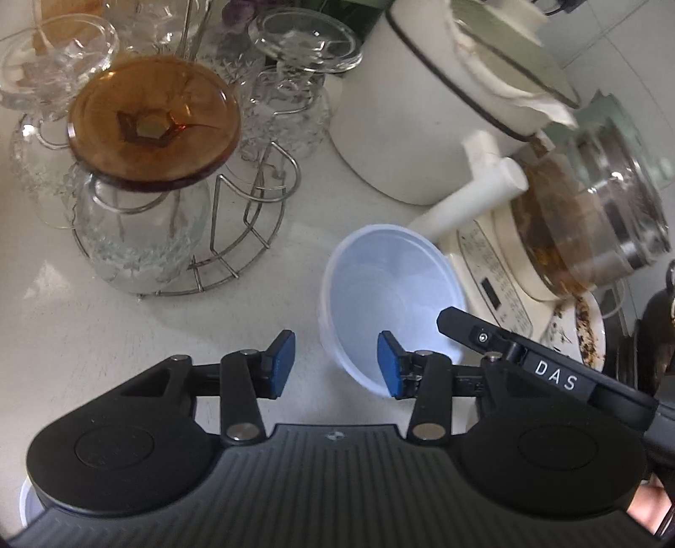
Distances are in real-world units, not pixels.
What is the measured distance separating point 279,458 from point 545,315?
360mm

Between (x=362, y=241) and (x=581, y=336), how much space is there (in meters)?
0.387

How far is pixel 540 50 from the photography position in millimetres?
168

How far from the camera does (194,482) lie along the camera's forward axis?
0.042m

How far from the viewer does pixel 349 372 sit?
6.79 inches

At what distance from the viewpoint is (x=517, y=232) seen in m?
0.277

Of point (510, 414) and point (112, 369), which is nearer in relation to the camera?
point (510, 414)

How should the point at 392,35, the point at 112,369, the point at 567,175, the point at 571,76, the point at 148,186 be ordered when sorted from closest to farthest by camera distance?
the point at 148,186
the point at 112,369
the point at 392,35
the point at 567,175
the point at 571,76

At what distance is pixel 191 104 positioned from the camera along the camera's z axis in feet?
0.279

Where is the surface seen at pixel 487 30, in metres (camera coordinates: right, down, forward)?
(0.100, -0.157, 0.150)

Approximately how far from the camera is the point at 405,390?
0.108 meters

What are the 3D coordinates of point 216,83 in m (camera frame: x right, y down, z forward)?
(-0.042, -0.064, 0.092)

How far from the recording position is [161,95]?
0.080 m

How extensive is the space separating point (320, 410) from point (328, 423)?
0.011 meters

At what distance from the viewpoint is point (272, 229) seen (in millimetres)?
231

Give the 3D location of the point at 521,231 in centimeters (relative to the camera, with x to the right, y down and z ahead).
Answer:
(18.1, -3.3, 27.3)

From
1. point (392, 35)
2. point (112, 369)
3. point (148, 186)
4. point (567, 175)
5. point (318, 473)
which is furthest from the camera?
point (567, 175)

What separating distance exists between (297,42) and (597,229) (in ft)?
0.904

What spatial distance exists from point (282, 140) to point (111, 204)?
0.340ft

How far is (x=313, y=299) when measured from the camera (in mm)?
230

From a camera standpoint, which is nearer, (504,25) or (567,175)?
(504,25)

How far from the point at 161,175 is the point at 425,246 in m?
0.195

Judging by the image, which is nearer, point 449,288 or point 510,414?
point 510,414
